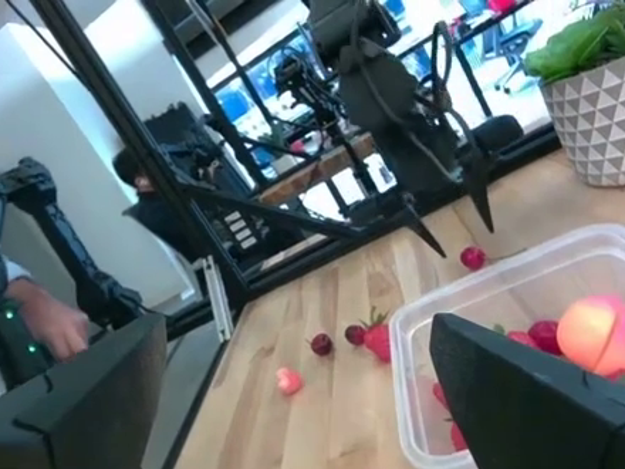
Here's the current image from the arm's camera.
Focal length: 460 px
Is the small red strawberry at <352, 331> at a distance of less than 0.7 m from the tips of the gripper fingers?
yes

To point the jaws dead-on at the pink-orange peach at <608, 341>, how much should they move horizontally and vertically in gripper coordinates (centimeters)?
17.5 to the right, 7.5 down

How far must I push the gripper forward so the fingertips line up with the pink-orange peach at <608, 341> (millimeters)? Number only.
122

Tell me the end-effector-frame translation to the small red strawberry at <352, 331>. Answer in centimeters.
7.9 to the right, 18.9 down, 33.3 forward

